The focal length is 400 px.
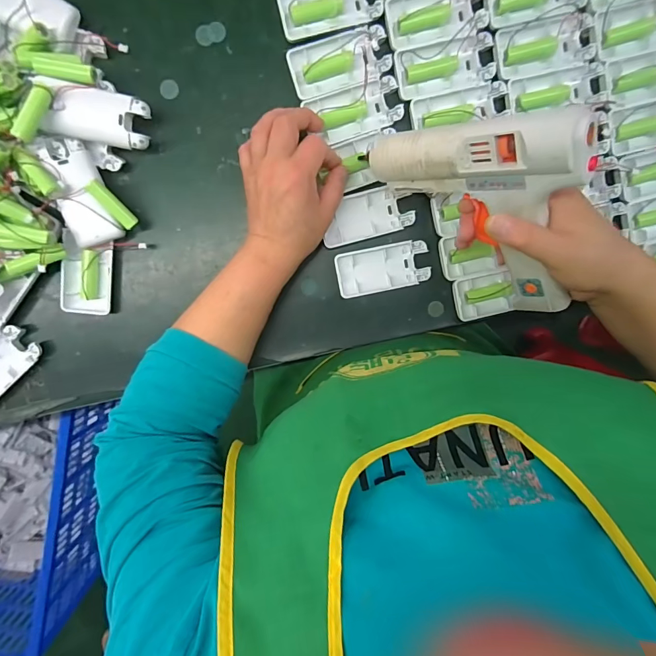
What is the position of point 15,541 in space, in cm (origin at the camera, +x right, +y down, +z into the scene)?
(-87.2, 59.5, 110.8)

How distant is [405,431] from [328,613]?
0.12 metres

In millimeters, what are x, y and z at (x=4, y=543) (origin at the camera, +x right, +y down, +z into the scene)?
(-908, 605, 1116)

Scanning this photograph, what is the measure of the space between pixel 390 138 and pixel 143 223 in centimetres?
26.4

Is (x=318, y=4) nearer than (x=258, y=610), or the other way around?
(x=258, y=610)

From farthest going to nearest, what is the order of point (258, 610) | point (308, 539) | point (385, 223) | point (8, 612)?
1. point (8, 612)
2. point (385, 223)
3. point (308, 539)
4. point (258, 610)

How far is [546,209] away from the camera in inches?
11.96

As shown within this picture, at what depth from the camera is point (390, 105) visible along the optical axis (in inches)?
15.35

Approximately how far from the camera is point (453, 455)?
0.909ft

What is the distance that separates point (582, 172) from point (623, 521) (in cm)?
20.8

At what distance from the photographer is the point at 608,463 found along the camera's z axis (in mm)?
241

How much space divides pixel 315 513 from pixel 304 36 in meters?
0.42

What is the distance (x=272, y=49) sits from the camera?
1.277ft

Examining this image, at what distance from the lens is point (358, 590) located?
210 mm

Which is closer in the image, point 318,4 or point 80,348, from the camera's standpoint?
point 318,4

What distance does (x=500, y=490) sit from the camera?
0.25 m

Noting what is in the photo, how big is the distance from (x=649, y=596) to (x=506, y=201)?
0.25 m

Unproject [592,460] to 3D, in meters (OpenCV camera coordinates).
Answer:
(0.162, 0.082, 0.244)

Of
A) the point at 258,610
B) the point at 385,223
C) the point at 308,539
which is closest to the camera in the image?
the point at 258,610

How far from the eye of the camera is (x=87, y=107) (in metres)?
0.35

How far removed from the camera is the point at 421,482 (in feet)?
0.85

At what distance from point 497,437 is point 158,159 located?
0.39 metres

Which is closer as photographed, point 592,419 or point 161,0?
point 592,419
